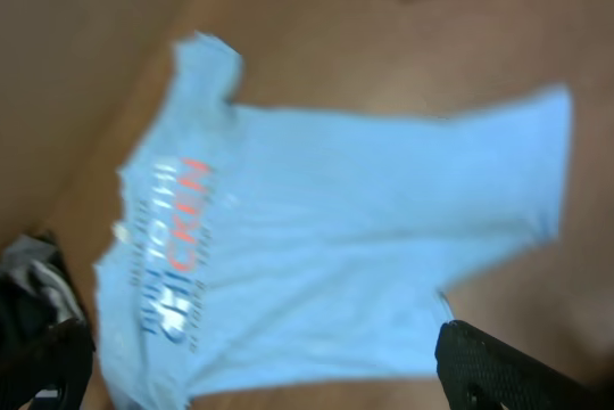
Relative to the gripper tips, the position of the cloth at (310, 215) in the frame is higher.
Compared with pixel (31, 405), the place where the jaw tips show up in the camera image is higher.
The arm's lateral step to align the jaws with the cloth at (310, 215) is 6.1 cm to the right.
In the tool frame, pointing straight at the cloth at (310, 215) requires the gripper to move down.
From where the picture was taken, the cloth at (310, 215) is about 49.8 cm away.
